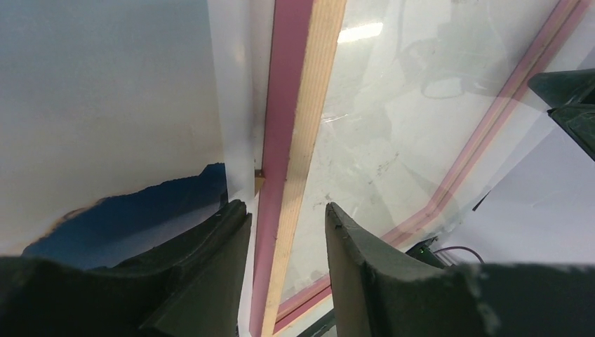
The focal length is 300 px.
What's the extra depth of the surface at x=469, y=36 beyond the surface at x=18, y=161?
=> It's 0.127 meters farther away.
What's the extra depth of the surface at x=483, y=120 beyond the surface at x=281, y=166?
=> It's 0.225 meters farther away.
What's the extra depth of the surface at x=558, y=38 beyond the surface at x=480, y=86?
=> It's 0.049 meters farther away.
